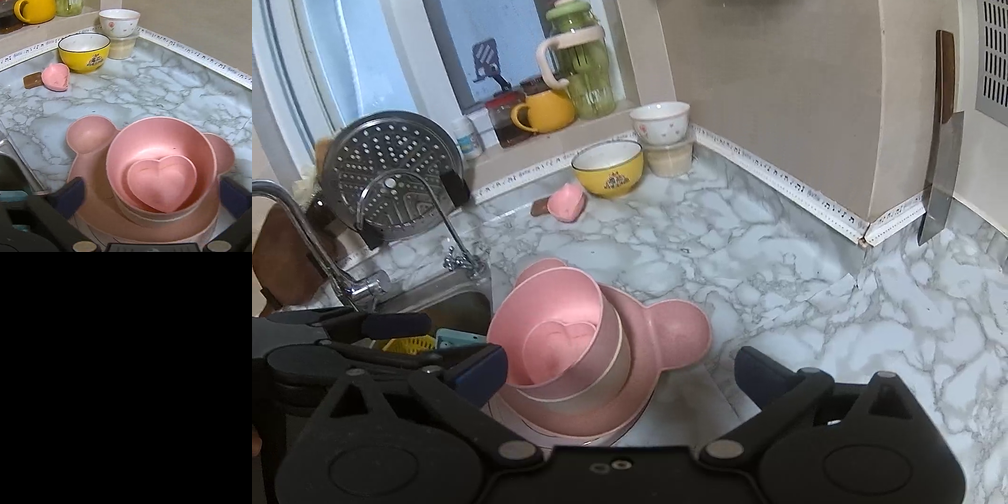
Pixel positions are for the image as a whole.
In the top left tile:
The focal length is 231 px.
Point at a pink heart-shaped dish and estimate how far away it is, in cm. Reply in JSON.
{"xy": [162, 182], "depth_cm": 26.6}
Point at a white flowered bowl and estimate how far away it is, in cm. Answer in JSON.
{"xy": [119, 22], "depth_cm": 54.1}
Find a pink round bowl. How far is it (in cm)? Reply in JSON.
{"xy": [155, 144], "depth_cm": 28.0}
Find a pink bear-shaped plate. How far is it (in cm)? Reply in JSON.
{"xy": [90, 135], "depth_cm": 33.6}
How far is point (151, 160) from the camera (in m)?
0.27
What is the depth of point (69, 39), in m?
0.56
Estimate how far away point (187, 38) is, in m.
0.56
